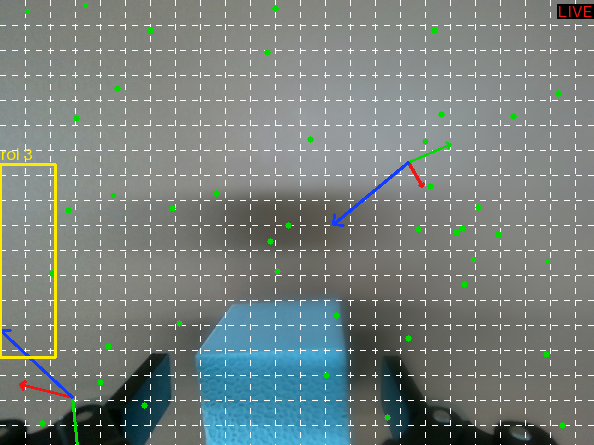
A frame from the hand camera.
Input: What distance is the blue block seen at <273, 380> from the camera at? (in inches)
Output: I'd estimate 5.3 inches.
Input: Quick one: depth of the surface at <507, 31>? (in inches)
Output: That's 6.4 inches.
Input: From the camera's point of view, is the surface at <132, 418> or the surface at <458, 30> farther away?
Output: The surface at <458, 30> lies farther out.
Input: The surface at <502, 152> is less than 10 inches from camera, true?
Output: yes
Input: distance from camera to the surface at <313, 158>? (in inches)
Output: Somewhere near 7.0 inches.
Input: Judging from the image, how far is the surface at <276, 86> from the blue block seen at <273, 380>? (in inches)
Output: 5.2 inches or so.
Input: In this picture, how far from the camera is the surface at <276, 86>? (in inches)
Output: Somewhere near 6.8 inches.
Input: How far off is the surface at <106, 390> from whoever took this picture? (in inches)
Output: Its depth is about 8.1 inches.
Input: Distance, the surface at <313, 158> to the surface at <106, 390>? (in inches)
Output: Approximately 6.9 inches.
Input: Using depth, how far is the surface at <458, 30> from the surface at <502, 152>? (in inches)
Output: Straight line: 2.4 inches.
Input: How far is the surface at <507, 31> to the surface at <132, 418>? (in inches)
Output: That's roughly 8.6 inches.
